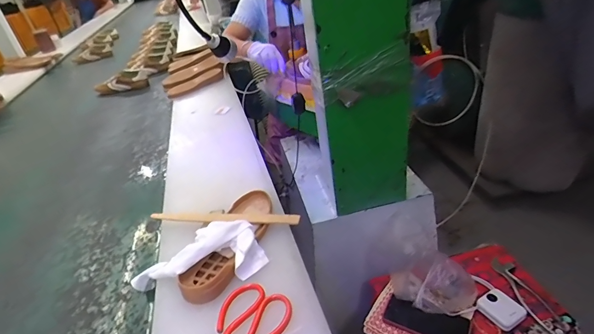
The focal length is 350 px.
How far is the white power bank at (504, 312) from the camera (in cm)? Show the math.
Edge pixels: (483, 294), (519, 323)
Physical size: about 9.6 cm
Apparent size = sqrt((519 - 483)^2 + (323 - 294)^2) = 46 px
Depth = focal length * physical size / apparent size = 350 * 9.6 / 46 = 73.0 cm
